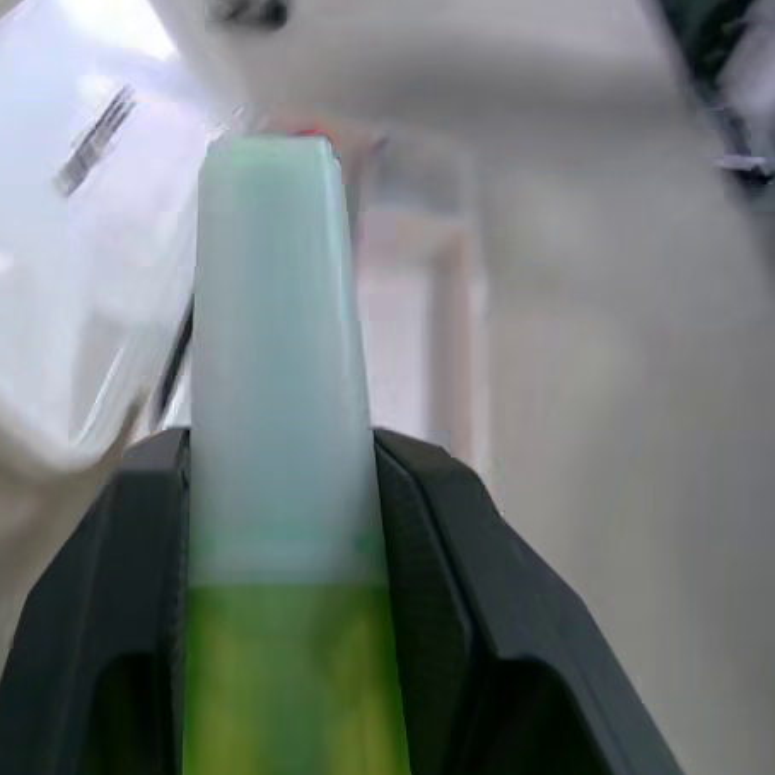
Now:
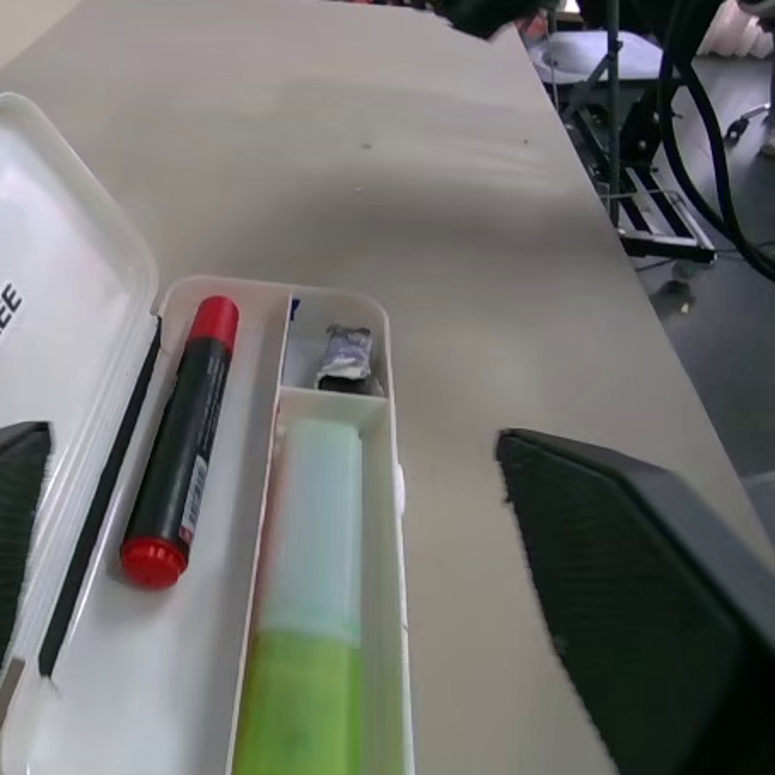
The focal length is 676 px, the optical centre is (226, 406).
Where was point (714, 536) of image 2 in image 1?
on the gripper
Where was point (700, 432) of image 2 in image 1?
[757, 279]
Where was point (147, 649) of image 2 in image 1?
hidden
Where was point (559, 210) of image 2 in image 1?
[635, 79]
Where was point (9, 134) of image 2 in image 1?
out of view
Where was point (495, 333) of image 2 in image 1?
[567, 182]
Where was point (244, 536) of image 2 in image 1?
hidden
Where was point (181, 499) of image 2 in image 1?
hidden
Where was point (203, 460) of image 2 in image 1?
hidden
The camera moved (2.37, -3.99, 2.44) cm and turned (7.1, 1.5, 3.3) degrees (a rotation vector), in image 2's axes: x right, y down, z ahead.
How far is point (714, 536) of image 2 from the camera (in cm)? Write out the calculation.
Match in image 1: it moves with the camera, so can't triangulate
Estimated depth ≈ 6.4 cm
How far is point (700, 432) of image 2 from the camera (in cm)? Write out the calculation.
Match in image 1: (757, 279)
Lens distortion: too large to triangulate
Estimated depth ≈ 25.0 cm
